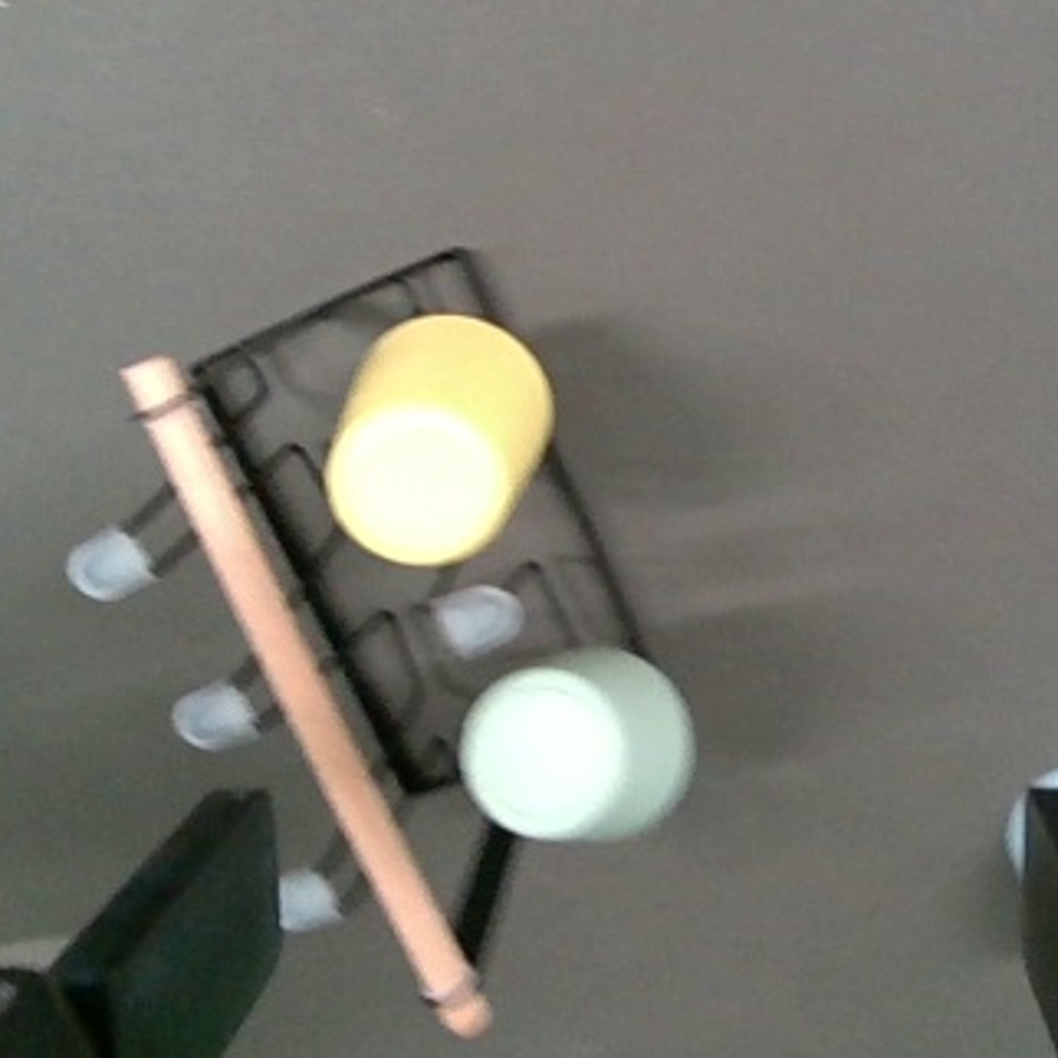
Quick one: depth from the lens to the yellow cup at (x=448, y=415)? 0.412 metres
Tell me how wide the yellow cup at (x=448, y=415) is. 0.066 metres
